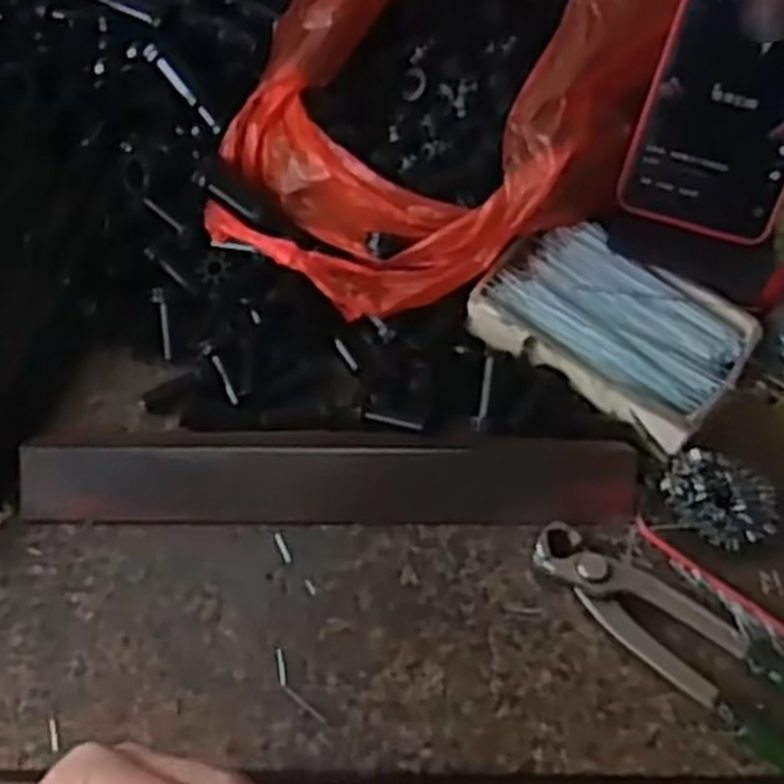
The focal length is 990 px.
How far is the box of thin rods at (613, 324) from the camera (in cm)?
50.4
